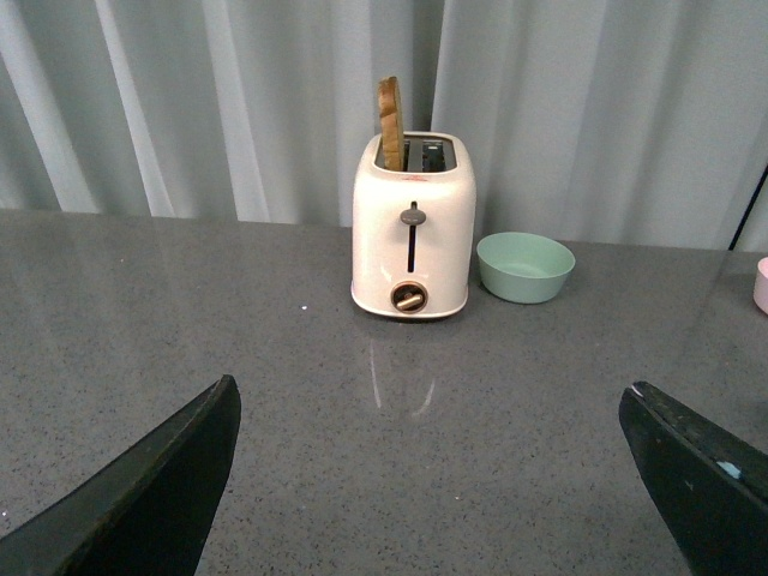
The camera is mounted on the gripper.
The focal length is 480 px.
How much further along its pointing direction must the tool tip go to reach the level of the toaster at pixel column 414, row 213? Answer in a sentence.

In the pointing direction, the distance still to close between the jaws and the toaster at pixel column 414, row 213 is 35.0 centimeters.

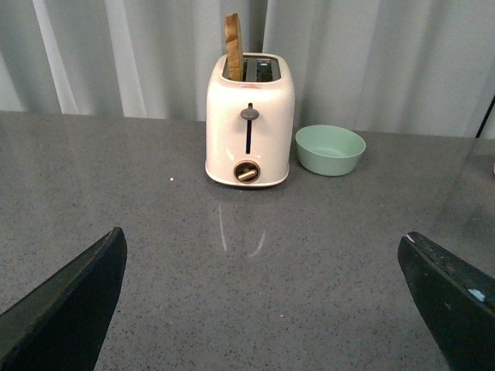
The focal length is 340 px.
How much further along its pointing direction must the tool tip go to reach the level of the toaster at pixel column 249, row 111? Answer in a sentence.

In the pointing direction, the distance still to close between the jaws and the toaster at pixel column 249, row 111 is 34.9 centimeters.

